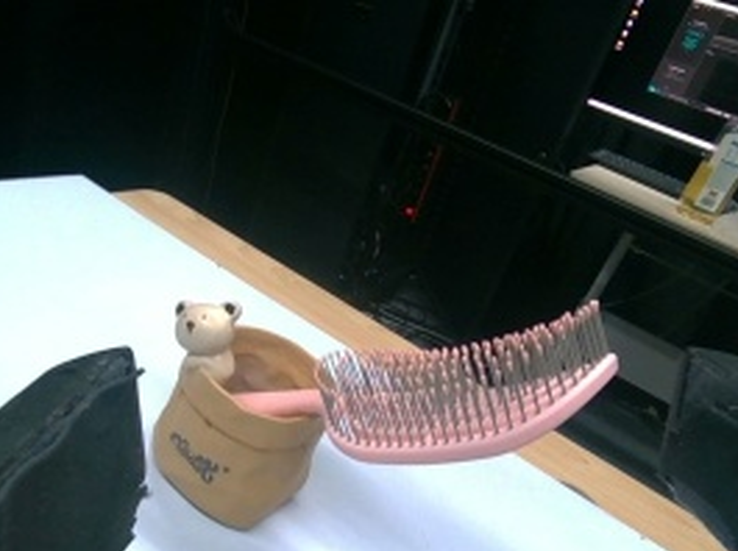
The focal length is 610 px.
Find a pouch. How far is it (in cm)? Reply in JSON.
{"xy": [229, 446], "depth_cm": 28.2}
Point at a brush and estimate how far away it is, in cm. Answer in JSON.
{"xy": [469, 388], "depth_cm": 22.6}
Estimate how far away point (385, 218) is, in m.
1.933
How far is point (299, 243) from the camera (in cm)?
170.3
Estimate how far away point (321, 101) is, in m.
1.516
